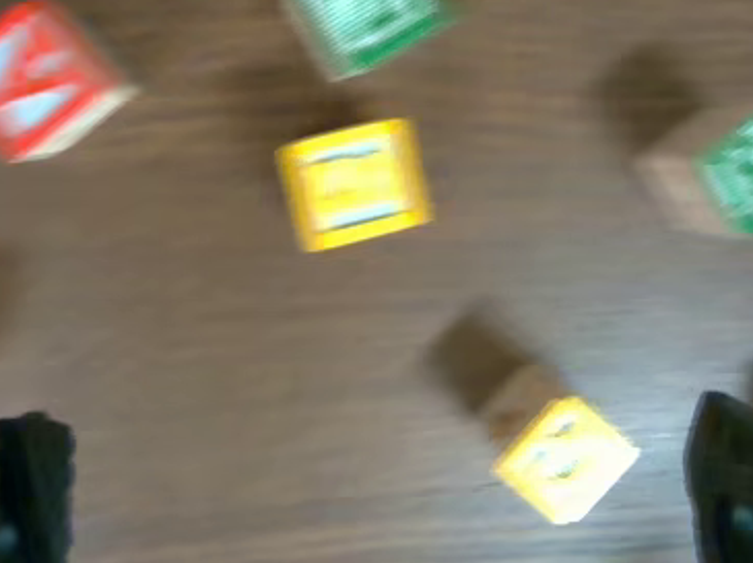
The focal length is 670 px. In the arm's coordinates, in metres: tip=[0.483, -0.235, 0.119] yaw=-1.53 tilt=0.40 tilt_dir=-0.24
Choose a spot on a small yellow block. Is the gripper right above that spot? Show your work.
Small yellow block: at (568, 452)
Going straight down, the gripper lands at: (309, 288)
Gap right in the image ≈ 0.076 m
Gap up in the image ≈ -0.046 m
Image right, in the arm's axes = (cos(yaw), sin(yaw)) = (cos(-1.53), sin(-1.53)) = (0.041, -0.999)
Image up, in the arm's axes = (-sin(yaw), cos(yaw)) = (0.999, 0.041)
Move = gap right × image right + gap up × image up = 0.076 × (0.041, -0.999) + (-0.046) × (0.999, 0.041) = (-0.043, -0.078) m
Goal = tip + move = (0.483, -0.235) + (-0.043, -0.078) = (0.440, -0.313) m
Distance to move = √((-0.043)² + (-0.078)²) = 0.089 m
Lined up (within 0.02 m)? 0.089 ≥ 0.02, so no
